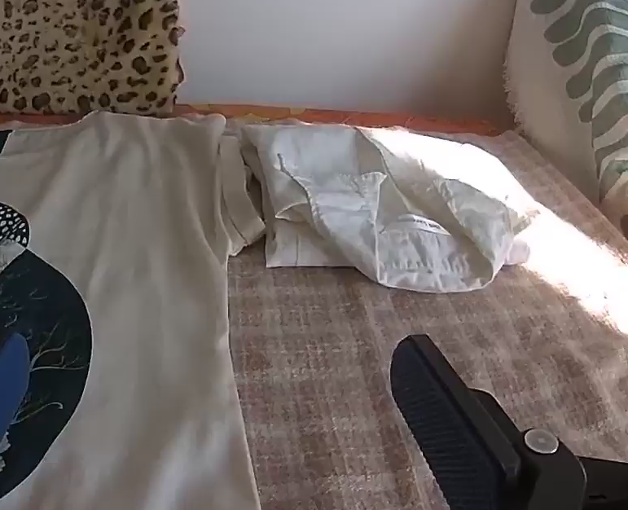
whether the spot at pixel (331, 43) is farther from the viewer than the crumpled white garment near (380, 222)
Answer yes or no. yes
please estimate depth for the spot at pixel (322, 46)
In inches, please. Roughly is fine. 28 in
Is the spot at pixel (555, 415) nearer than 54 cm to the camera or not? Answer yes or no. yes
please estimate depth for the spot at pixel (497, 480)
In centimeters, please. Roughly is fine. 7 cm
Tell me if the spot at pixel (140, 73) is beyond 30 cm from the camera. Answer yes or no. yes
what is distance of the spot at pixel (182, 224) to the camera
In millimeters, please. 404 mm
